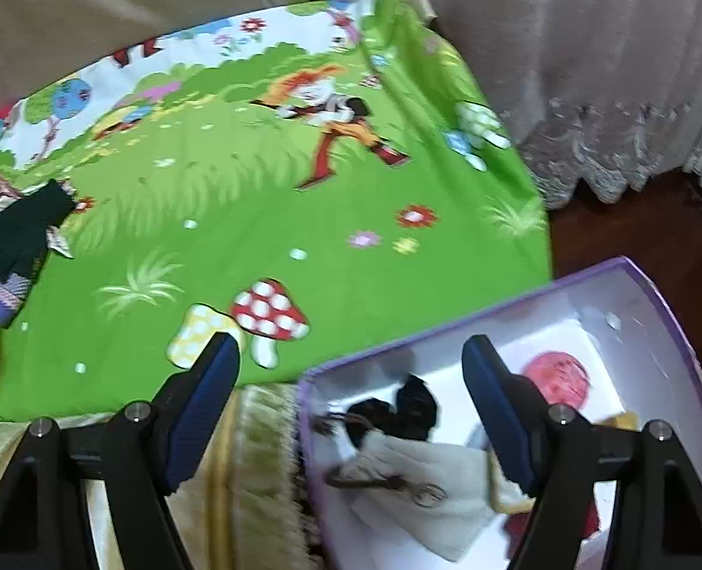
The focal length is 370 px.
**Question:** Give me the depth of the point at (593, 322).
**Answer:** It's 13 in away.

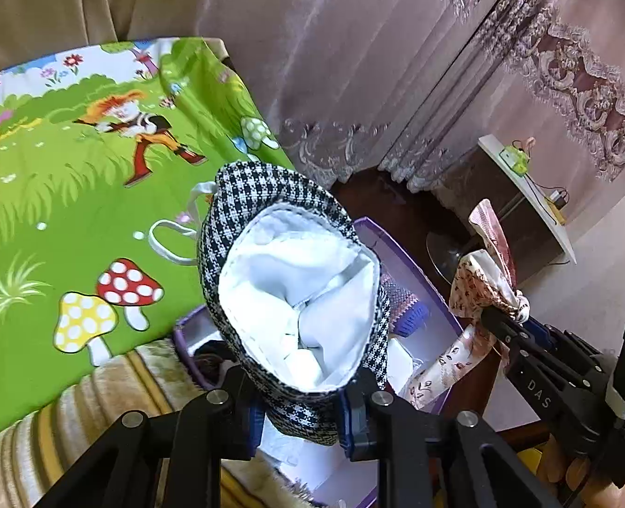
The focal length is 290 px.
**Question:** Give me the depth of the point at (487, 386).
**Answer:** It's 44 in away.

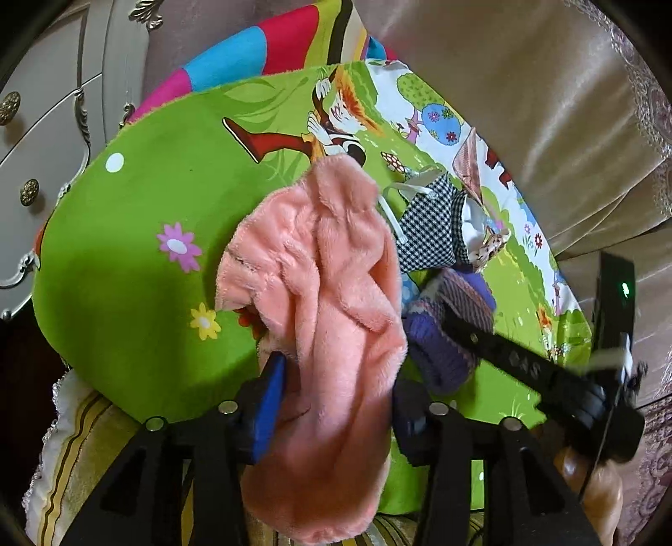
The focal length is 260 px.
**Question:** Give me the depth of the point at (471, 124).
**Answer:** It's 16 in away.

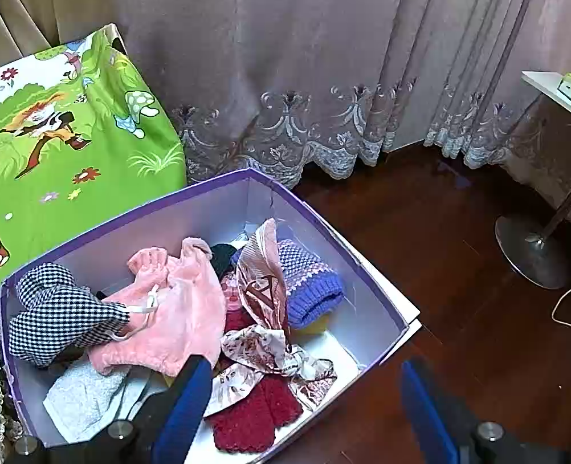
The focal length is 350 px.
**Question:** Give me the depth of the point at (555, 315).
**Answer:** It's 40 in away.

